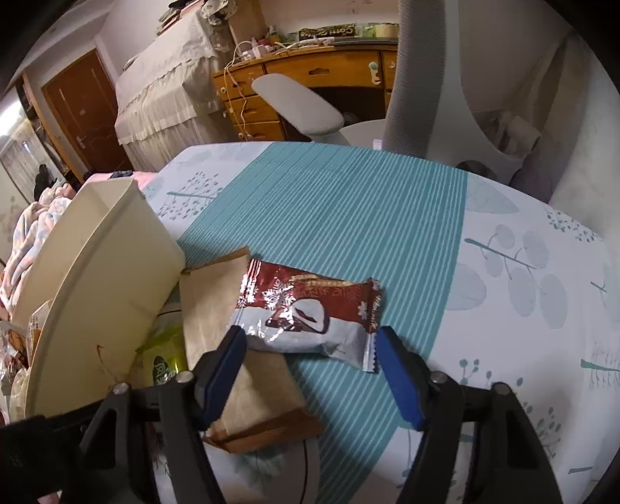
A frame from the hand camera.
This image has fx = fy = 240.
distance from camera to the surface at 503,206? Somewhere near 0.153 meters.
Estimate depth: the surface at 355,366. Roughly 0.115 meters from the viewpoint.
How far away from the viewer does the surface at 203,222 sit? It's about 0.212 meters away.
